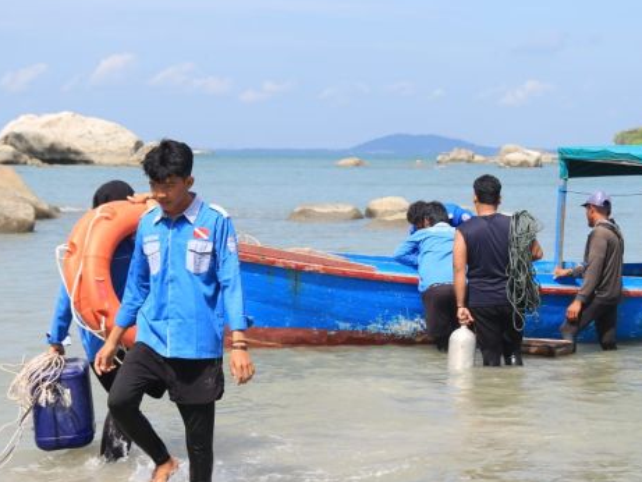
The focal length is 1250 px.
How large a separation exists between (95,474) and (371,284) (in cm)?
522

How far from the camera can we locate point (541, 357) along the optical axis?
11.7 meters

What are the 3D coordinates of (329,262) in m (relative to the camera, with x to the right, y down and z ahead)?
(0.09, 0.23, 13.28)

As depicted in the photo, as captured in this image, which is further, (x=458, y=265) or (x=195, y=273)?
(x=458, y=265)

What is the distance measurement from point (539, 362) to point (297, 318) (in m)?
2.49

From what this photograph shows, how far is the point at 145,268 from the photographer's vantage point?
630cm

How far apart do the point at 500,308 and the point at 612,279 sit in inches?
92.4

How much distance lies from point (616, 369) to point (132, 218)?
578 centimetres

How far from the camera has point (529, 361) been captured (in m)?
11.5

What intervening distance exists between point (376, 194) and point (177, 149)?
186 feet

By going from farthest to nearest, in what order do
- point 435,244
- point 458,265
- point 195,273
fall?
point 435,244 → point 458,265 → point 195,273

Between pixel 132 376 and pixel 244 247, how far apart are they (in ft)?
20.1

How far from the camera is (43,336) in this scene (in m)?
14.1

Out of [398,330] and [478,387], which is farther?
[398,330]

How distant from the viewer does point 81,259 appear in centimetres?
695

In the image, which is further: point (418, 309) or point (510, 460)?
point (418, 309)

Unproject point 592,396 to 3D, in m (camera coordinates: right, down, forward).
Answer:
(2.19, 1.25, 9.94)

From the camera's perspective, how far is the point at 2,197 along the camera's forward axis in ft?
98.2

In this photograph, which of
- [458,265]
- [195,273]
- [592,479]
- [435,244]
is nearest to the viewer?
[195,273]

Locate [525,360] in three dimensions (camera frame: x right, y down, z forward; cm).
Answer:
(191, 111, 1153)

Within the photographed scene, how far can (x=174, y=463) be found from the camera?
686 cm

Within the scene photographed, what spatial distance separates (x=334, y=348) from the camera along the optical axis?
12437mm

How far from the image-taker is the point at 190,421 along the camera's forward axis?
6383 mm
